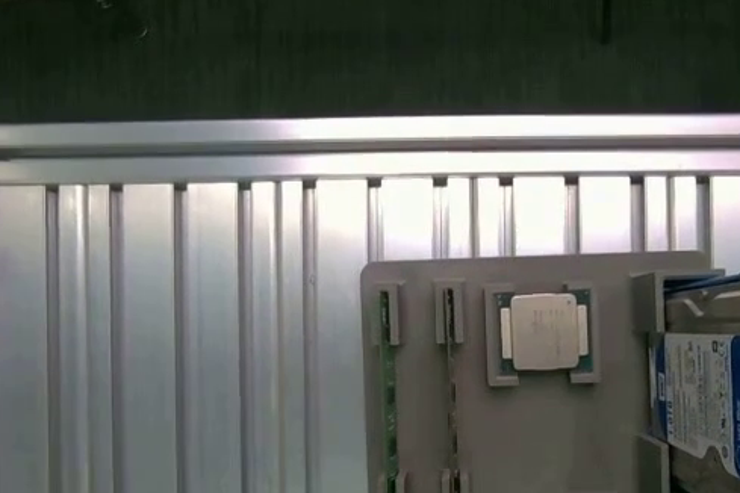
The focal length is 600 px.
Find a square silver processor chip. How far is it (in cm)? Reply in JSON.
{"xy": [544, 316], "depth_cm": 33.9}
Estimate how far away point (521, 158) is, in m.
0.361
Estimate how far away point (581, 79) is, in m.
1.216
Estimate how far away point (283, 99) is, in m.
1.206
